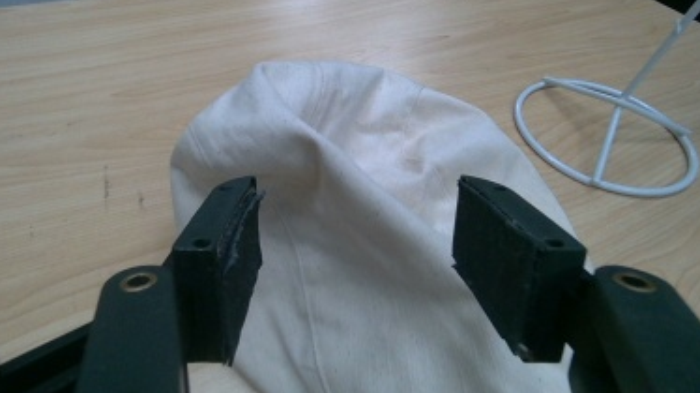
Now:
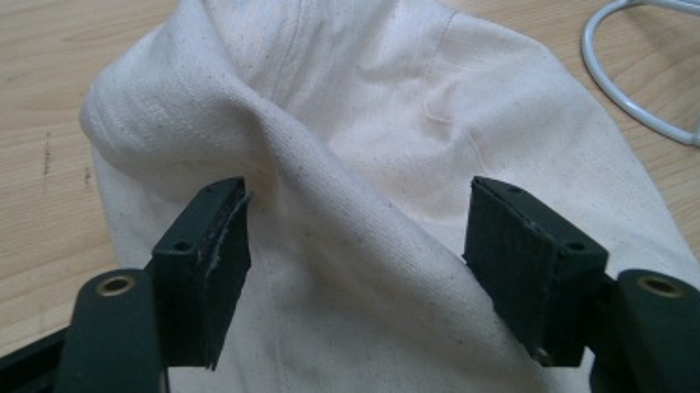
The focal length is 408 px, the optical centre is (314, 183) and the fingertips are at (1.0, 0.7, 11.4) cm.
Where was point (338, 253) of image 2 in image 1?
[360, 230]
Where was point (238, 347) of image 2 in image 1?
[276, 314]
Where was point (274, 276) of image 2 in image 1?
[304, 261]
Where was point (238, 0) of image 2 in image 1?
[284, 75]
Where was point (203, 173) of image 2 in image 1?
[265, 183]
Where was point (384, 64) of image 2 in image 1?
[374, 121]
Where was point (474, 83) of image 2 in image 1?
[437, 135]
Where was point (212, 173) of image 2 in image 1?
[273, 184]
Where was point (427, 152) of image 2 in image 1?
[407, 180]
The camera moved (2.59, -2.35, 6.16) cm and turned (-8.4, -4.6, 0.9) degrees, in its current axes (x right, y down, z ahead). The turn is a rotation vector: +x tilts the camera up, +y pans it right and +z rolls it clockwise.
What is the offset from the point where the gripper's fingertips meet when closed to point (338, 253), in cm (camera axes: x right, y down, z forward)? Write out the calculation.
Same point in image 1: (360, 230)
Lens distortion: small
Without the rotation = (360, 230) rotated by (8.4, 4.6, -0.9) degrees = (393, 169)
Disparity in y = 169 - 253 = -84 px
Pixels from centre = 169 - 183 = -14 px
Depth = (focal length · move down - pixels from centre · move ahead) / disparity = (408 · (-2.35) - (-14) · 6.16) / (-84) = (-958.8 - (-86.24)) / (-84) = -872.56 / (-84) = 10.4 cm
Right of the camera = (x - centre x) · depth / focal length = (338 - 314) · 10.4 / 408 = 0.6 cm
Down from the camera = (y - centre y) · depth / focal length = (253 - 183) · 10.4 / 408 = 1.8 cm
From the fingertips = (right, down, depth) - fingertips = (0.6, 1.8, 10.4) - (1.0, 0.7, 11.4) = (-0.4, 1.1, -1.0) cm
Is that point where the fingertips would close? yes
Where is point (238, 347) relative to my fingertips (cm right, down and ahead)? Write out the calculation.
Same point in image 1: (276, 314)
Lens distortion: small
Without the rotation = (276, 314) rotated by (8.4, 4.6, -0.9) degrees = (311, 250)
Disparity in y = 250 - 347 = -97 px
Pixels from centre = 250 - 183 = 67 px
Depth = (focal length · move down - pixels from centre · move ahead) / disparity = (408 · (-2.35) - 67 · 6.16) / (-97) = (-958.8 - 412.72) / (-97) = -1371.52 / (-97) = 14.1 cm
Right of the camera = (x - centre x) · depth / focal length = (238 - 314) · 14.1 / 408 = -2.6 cm
Down from the camera = (y - centre y) · depth / focal length = (347 - 183) · 14.1 / 408 = 5.7 cm
From the fingertips = (right, down, depth) - fingertips = (-2.6, 5.7, 14.1) - (1.0, 0.7, 11.4) = (-3.6, 5.0, 2.7) cm
Is that point where the fingertips would close? no
